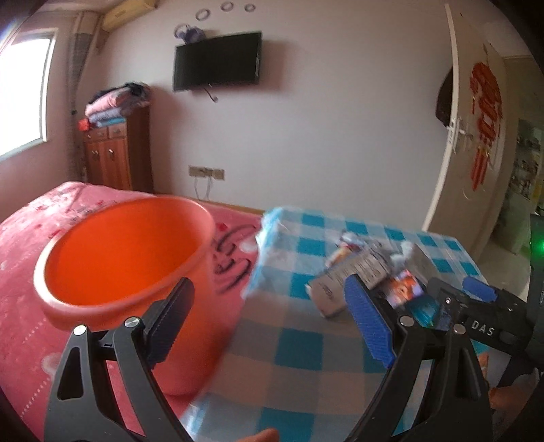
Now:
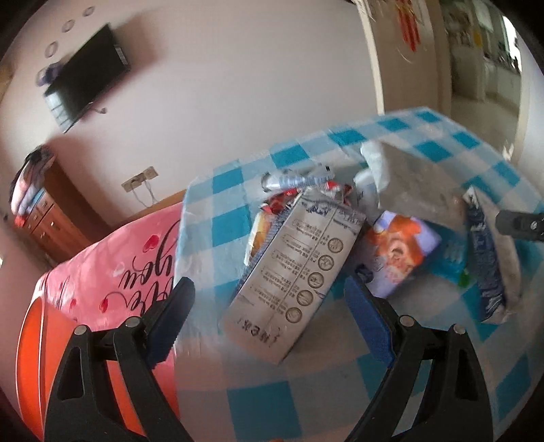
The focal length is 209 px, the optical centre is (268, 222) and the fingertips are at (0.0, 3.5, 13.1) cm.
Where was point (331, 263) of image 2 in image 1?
[372, 279]
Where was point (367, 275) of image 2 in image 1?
[382, 296]
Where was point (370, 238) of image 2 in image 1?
[390, 281]
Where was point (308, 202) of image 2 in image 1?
[372, 250]
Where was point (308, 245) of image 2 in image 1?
[366, 267]
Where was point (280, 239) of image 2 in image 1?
[355, 260]
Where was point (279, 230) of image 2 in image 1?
[355, 256]
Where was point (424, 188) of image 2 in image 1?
[425, 271]
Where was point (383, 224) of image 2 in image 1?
[399, 276]
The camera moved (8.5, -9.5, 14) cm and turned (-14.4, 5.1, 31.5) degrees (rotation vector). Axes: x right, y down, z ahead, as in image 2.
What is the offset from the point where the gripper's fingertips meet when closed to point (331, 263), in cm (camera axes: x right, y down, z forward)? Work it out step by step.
Same point in image 1: (372, 279)
Lens distortion: large, but it mostly cancels out here
Without the rotation = (372, 279) rotated by (14.4, -5.1, -31.5) degrees = (350, 172)
Parallax in y = 172 − 263 = -91 px
Pixels from centre = 172 − 222 = -50 px
Depth = (focal length × move down − pixels from centre × move ahead) / parallax = (209 × (-9.5) − (-50) × 14) / (-91) = (-1985.5 − (-700)) / (-91) = -1285.5 / (-91) = 14.1 cm
Right of the camera ≈ 4.4 cm
Down from the camera ≈ 2.9 cm
Offset = (right, down, depth) − fingertips = (4.4, 2.9, 14.1) − (0.0, 3.5, 13.1) = (4.4, -0.6, 1.0) cm
Between the fingers? maybe
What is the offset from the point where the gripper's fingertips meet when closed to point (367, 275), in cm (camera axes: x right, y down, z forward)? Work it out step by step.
Same point in image 1: (382, 296)
Lens distortion: large, but it mostly cancels out here
Without the rotation = (382, 296) rotated by (14.4, -5.1, -31.5) degrees = (364, 181)
Parallax in y = 181 − 275 = -94 px
Pixels from centre = 181 − 222 = -41 px
Depth = (focal length × move down − pixels from centre × move ahead) / parallax = (209 × (-9.5) − (-41) × 14) / (-94) = (-1985.5 − (-574)) / (-94) = -1411.5 / (-94) = 15.0 cm
Right of the camera ≈ 7.8 cm
Down from the camera ≈ 4.3 cm
Offset = (right, down, depth) − fingertips = (7.8, 4.3, 15.0) − (0.0, 3.5, 13.1) = (7.8, 0.8, 1.9) cm
Between the fingers? no
